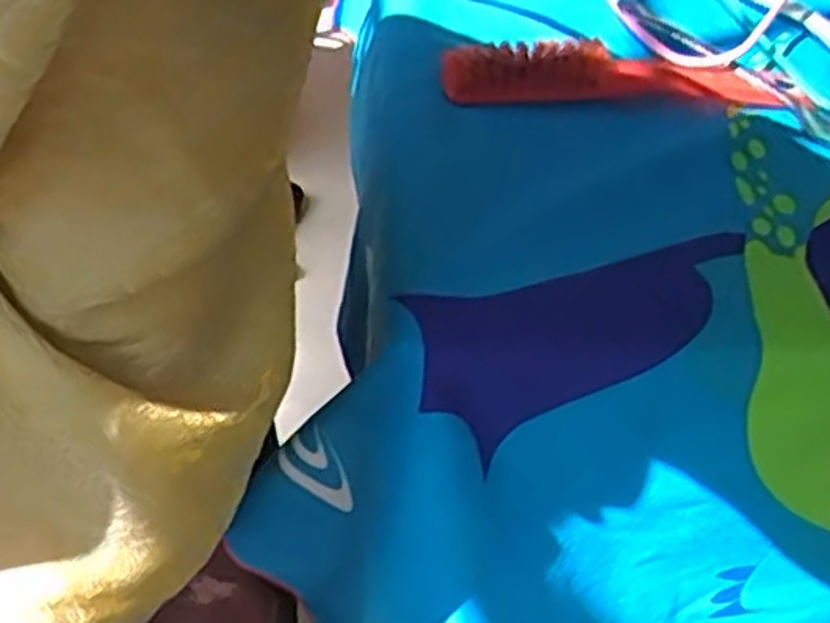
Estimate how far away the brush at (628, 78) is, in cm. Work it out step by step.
Edges: (445, 94), (806, 99)
True size across the view: about 17.7 cm
Size in the image = sqrt((806 - 445)^2 + (99 - 94)^2) = 361 px
Focal length: about 940 px
Distance = focal length * true size / size in the image = 940 * 17.7 / 361 = 46.1 cm
